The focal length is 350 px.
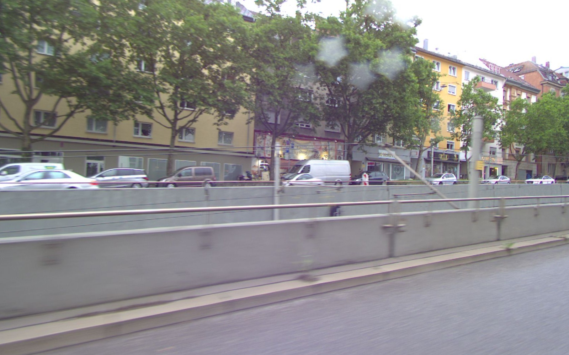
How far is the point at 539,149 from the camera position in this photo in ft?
191

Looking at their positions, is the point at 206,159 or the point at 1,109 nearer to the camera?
the point at 1,109

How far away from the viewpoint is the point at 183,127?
1338 inches

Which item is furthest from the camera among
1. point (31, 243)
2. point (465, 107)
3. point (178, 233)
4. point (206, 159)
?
point (465, 107)

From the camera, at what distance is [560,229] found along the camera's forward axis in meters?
8.45

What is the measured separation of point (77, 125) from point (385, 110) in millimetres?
28689

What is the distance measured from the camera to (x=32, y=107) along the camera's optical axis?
2782 cm

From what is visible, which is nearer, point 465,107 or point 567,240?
point 567,240

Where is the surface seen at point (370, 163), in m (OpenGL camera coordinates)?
(12.27, 1.98, -50.40)

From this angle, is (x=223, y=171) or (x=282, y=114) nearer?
(x=223, y=171)

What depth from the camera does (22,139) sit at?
23.1m

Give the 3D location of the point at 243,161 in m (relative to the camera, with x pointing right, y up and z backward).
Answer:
(-4.34, 1.60, -36.89)

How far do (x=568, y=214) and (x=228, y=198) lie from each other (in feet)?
35.9

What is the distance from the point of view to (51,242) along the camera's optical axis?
10882mm

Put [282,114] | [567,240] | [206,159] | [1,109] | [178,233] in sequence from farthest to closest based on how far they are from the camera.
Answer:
1. [282,114]
2. [206,159]
3. [1,109]
4. [178,233]
5. [567,240]

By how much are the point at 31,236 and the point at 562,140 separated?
217 ft

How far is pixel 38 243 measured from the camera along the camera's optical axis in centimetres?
1073

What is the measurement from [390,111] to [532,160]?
160 ft

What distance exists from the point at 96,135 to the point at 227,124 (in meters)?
12.0

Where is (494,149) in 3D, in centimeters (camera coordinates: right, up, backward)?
(3561, 459, -5987)

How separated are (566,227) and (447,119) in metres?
43.0

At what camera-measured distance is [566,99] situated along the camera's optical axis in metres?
54.7

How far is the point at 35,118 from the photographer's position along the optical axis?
28.1m
